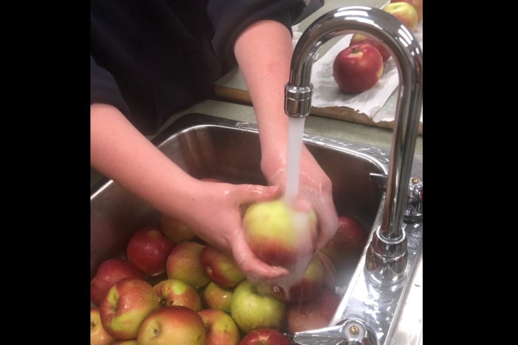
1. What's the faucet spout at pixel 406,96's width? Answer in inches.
Approximately 4.9 in
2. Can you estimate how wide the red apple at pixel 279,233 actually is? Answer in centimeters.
Approximately 7.3 cm
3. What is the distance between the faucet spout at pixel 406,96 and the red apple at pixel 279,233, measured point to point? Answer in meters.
Approximately 0.236 m
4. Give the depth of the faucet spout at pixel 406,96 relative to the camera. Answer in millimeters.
Approximately 461 mm
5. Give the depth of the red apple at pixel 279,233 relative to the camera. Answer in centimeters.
Approximately 61.5 cm
